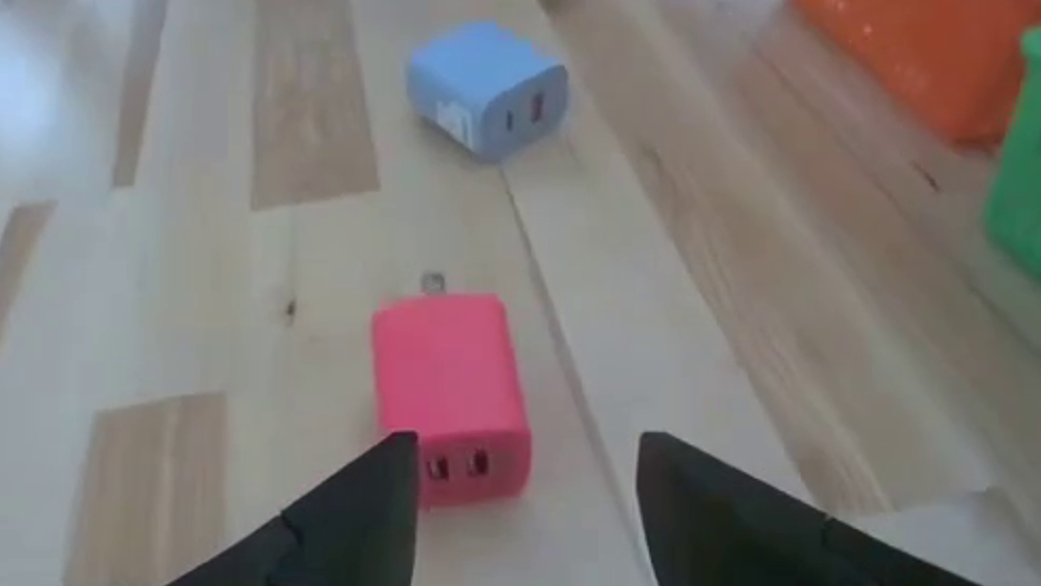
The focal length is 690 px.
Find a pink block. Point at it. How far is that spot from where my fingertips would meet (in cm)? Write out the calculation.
Where the fingertips would meet: at (532, 458), depth ~ 10.9 cm
Pink block: at (452, 397), depth ~ 14.5 cm
Forward = object depth - fingertip depth = 14.5 - 10.9 = 3.6 cm
Right of the fingertips ~ -1.4 cm
Down from the fingertips ~ -0.7 cm
Distance = sqrt(forward**2 + right**2 + down**2) = sqrt(3.6**2 + (-1.4)**2 + (-0.7)**2) = 3.9 cm
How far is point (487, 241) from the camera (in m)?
0.221
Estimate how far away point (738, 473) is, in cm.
8.8
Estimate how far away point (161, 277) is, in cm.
22.0
